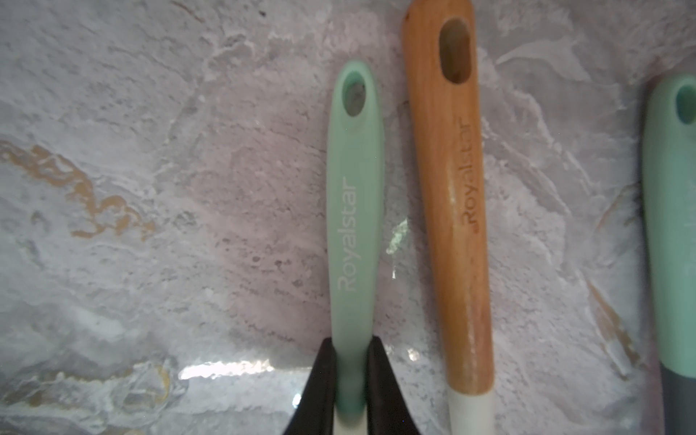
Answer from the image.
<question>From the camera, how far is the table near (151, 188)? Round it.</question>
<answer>Approximately 8 cm</answer>
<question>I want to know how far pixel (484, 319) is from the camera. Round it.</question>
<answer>Approximately 8 cm</answer>
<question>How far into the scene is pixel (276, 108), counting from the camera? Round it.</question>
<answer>Approximately 8 cm</answer>
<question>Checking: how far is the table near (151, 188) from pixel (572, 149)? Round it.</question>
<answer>Approximately 16 cm</answer>
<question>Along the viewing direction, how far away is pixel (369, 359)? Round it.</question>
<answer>Approximately 8 cm</answer>
